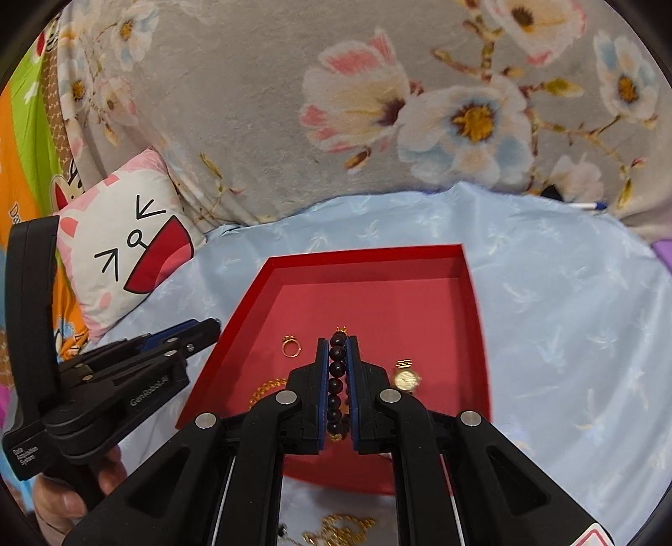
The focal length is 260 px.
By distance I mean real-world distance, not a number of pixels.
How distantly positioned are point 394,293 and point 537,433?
216mm

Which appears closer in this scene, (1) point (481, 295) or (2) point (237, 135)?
(1) point (481, 295)

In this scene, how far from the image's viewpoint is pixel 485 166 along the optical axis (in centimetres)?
33.7

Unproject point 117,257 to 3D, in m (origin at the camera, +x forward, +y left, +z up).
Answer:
(0.385, 0.447, 0.052)

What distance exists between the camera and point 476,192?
13.51 inches

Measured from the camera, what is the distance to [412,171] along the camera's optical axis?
38.7 centimetres

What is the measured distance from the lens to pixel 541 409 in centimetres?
15.0

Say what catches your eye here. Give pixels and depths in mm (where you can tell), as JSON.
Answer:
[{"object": "dark bead bracelet", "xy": [337, 378]}, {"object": "gold watch", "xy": [405, 378], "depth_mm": 201}, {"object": "gold ring", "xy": [290, 346]}, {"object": "tray", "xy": [370, 256], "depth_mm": 299}]

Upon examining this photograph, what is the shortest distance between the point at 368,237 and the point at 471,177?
0.678 ft

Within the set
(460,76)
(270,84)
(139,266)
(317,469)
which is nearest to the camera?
(317,469)

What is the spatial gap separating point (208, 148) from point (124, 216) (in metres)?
0.232

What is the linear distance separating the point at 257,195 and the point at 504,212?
44.8 cm

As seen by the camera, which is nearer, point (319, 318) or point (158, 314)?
point (319, 318)

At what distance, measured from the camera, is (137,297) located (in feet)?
1.403

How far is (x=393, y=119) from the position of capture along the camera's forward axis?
32.1 cm

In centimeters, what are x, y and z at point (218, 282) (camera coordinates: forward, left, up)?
(39.8, 19.6, 0.1)

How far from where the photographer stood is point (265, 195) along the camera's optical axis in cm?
48.6

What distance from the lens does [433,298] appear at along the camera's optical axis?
277 mm
